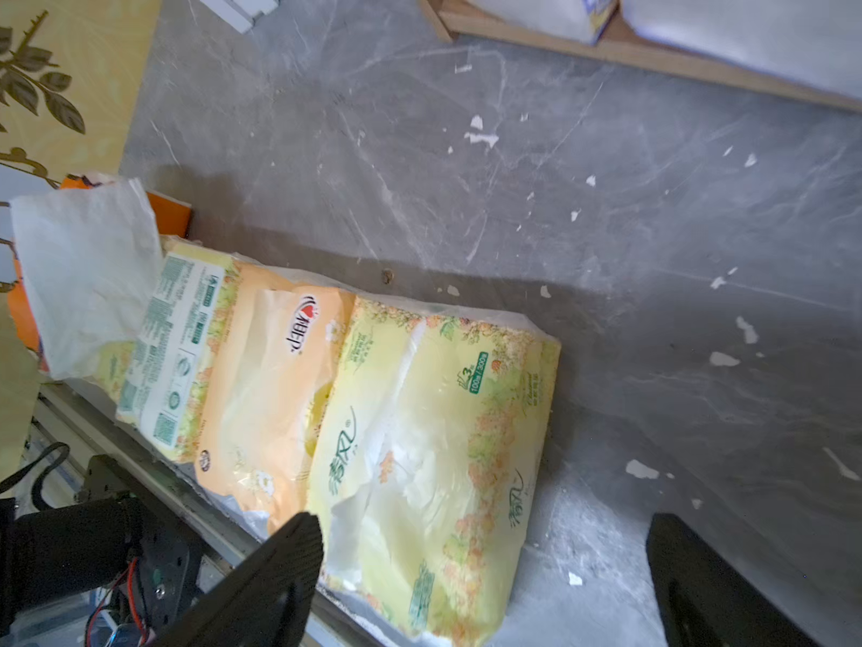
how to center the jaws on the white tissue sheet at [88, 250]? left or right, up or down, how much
Left 10.9 inches and up 0.7 inches
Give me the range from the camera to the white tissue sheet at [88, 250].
Approx. 10.0 inches
